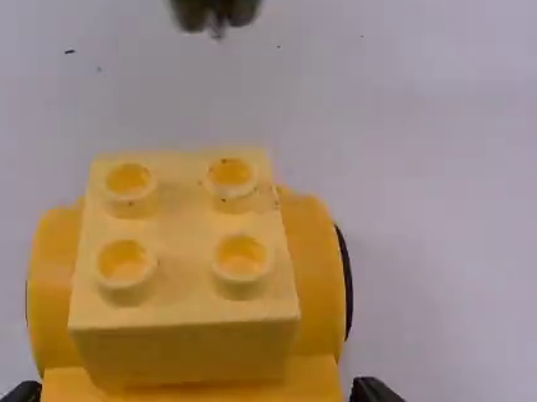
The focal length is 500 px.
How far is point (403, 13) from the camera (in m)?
0.187
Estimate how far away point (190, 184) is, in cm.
8.2
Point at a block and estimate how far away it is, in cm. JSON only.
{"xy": [184, 296], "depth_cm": 7.0}
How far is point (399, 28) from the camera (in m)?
0.181
